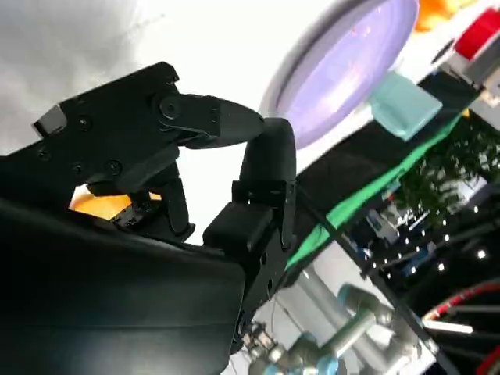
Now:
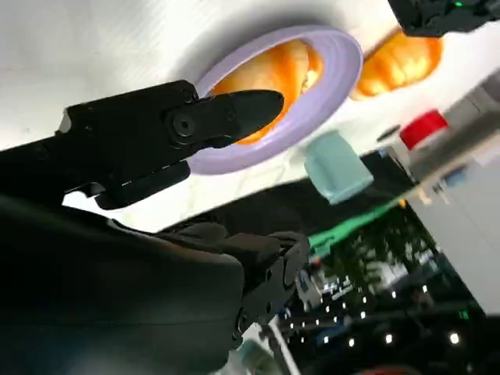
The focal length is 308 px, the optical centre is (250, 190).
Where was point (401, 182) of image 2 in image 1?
[465, 94]
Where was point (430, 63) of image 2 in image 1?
out of view
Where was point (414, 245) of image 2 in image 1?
[489, 153]
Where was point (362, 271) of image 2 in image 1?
[436, 194]
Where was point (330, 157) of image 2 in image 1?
[395, 97]
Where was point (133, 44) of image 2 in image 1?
[247, 72]
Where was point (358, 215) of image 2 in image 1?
[426, 140]
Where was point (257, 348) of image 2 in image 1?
[355, 289]
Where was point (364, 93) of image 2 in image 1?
[420, 30]
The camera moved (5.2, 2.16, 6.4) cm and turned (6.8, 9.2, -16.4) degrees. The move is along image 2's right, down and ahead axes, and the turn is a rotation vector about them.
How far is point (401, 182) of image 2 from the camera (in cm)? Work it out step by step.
Match in image 1: (465, 94)
Lens distortion: small
Corrected for the turn = (465, 94) rotated by (-6.8, -9.2, 16.4) degrees = (407, 190)
Shift in y = 190 - 182 = 8 px, too small to triangulate
Depth by eye ≈ 101.5 cm
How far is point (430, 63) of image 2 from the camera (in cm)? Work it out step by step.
Match in image 1: out of view, so can't triangulate
Depth by eye ≈ 31.7 cm
